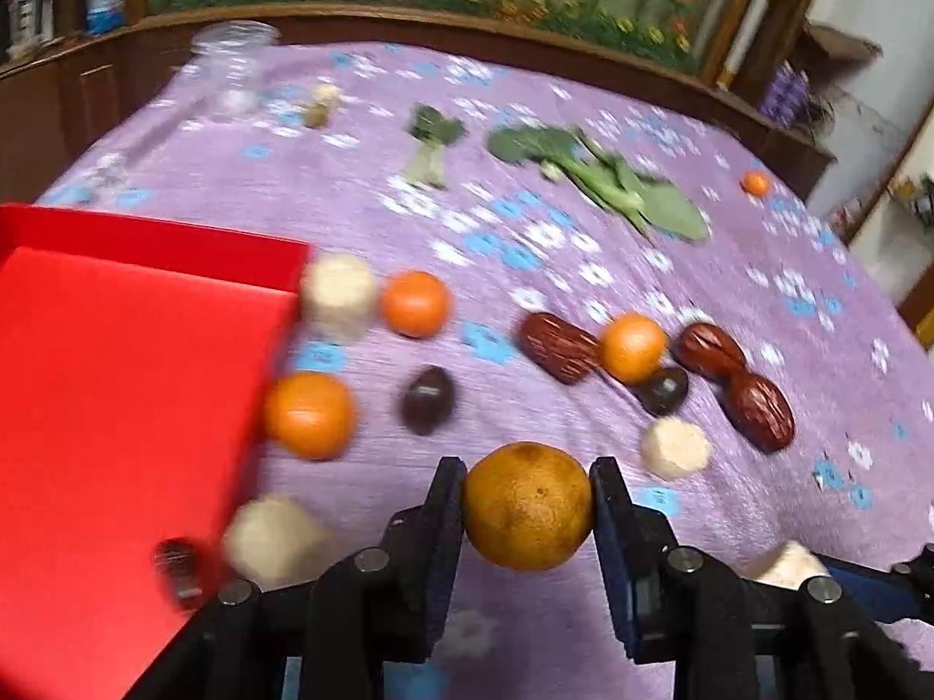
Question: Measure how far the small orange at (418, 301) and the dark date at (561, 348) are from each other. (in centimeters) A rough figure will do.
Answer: 7 centimeters

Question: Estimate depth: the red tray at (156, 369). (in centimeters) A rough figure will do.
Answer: 16 centimeters

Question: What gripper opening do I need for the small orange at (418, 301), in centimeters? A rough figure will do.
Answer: 3 centimeters

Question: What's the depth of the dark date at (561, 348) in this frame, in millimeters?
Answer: 218 millimeters

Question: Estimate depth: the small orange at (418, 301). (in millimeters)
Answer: 210 millimeters

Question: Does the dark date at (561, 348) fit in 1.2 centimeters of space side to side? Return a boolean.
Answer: false

